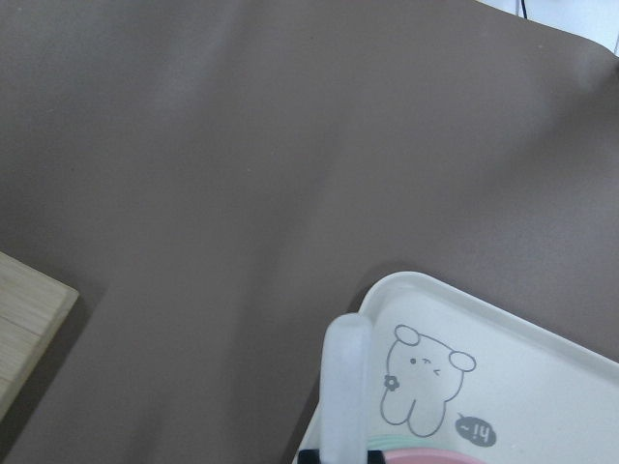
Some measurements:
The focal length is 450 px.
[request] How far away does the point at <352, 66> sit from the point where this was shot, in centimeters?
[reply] 37 cm
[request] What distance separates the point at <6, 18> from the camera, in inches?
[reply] 14 in
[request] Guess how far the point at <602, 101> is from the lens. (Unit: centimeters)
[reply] 38 cm
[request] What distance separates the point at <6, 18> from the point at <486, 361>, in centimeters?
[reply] 45 cm
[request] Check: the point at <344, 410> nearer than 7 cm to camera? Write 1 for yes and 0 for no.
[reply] 0
